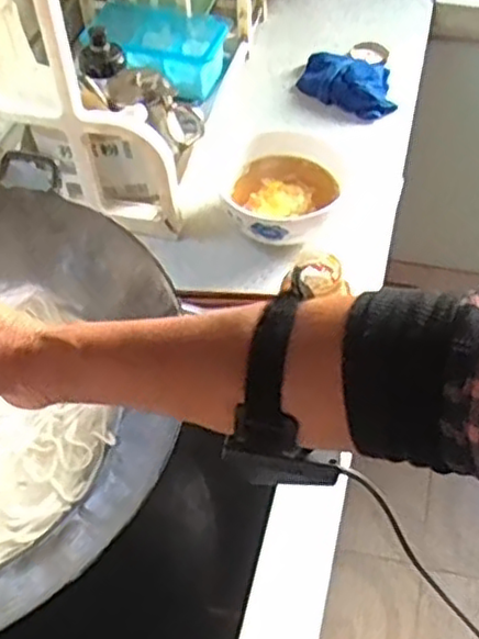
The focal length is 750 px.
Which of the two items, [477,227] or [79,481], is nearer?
[79,481]

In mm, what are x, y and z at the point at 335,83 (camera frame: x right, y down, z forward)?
(133, -324, 1021)

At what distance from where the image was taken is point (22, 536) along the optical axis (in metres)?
0.547

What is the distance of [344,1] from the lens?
1.205 m

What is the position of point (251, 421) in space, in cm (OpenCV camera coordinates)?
(0.6, 5.4, 39.7)

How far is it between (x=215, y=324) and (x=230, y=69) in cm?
76.2

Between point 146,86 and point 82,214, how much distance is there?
11.33 inches

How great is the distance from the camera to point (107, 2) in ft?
3.451

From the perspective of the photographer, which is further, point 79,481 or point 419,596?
point 419,596

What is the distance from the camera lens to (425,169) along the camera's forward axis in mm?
1524

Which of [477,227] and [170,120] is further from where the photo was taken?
[477,227]

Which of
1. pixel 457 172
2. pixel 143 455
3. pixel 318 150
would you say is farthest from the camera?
pixel 457 172

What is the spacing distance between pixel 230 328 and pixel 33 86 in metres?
0.490

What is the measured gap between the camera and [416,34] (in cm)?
117.2

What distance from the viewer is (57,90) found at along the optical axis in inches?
30.05

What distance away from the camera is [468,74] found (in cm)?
133.1

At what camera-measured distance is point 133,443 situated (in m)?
0.633

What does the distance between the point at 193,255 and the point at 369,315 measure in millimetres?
538

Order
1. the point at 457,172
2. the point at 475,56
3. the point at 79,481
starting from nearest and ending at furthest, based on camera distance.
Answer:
1. the point at 79,481
2. the point at 475,56
3. the point at 457,172

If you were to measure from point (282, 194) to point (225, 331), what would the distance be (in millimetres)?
516

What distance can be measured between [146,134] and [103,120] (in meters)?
0.046

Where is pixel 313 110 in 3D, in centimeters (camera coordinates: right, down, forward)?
(10.3, -28.9, 102.5)

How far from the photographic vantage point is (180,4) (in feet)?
3.493
